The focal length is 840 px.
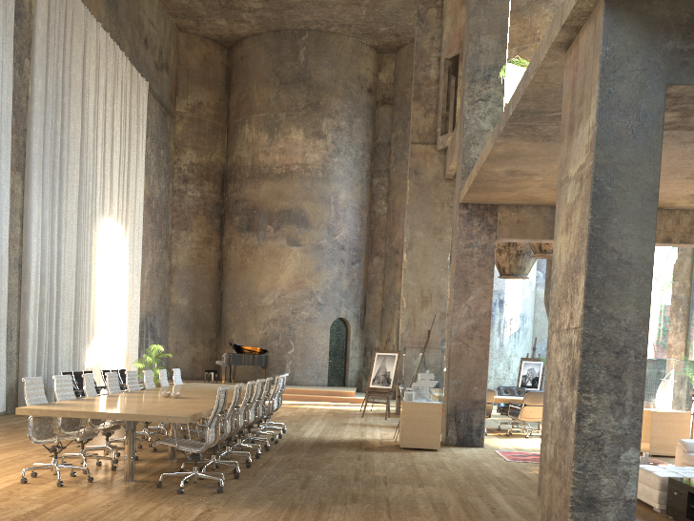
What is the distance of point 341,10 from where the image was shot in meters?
26.6

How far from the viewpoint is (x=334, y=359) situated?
27636 mm

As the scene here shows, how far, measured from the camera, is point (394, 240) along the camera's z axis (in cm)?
2855

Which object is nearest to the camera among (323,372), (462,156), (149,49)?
(462,156)

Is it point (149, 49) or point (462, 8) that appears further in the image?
point (149, 49)

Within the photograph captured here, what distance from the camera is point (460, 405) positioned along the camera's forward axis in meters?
13.4

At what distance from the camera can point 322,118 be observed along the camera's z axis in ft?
91.5

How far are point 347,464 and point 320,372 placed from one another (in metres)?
16.8

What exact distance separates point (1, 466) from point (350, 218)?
20.1 meters

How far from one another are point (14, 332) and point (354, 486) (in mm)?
9396

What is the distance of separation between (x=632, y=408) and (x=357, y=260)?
22.6 m

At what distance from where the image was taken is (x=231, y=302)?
28060 mm

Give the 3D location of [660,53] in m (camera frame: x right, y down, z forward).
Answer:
(2.07, -1.33, 6.03)

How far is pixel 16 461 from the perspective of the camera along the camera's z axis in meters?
9.12

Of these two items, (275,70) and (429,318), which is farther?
(275,70)

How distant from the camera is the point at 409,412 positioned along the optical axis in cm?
1247

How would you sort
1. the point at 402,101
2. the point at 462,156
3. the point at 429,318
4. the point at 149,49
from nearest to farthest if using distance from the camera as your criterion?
the point at 462,156
the point at 429,318
the point at 149,49
the point at 402,101

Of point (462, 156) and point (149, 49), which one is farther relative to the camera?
point (149, 49)

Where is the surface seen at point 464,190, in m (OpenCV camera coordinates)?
(1.75, -1.01, 13.05)

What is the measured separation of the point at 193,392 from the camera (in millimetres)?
11521

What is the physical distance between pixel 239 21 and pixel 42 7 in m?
11.4

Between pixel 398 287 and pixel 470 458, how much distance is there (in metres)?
16.4

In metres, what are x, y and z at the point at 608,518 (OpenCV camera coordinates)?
(1.81, 1.77, 5.69)
